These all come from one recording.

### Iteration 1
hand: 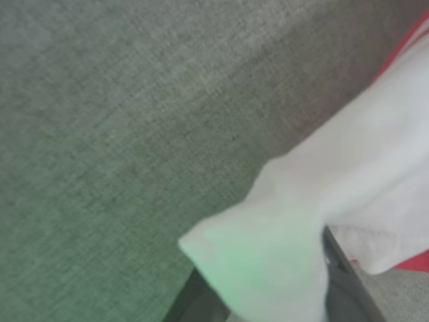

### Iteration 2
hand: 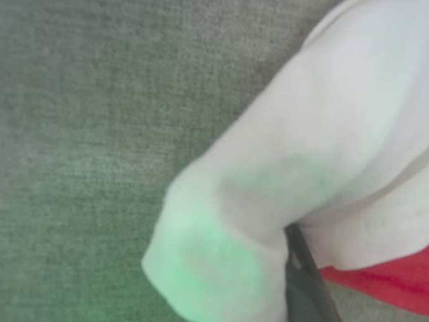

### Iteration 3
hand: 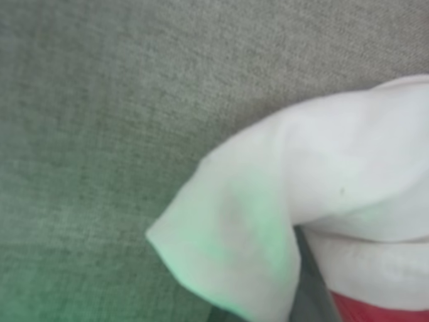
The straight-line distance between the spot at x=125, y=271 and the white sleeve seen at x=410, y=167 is 2.9 inches.
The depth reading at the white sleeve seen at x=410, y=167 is 2.7 inches.
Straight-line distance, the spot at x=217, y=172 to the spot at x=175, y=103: 0.7 inches.
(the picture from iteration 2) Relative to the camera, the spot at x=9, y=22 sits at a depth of 3.0 inches.
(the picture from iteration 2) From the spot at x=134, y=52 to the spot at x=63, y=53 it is 0.6 inches.
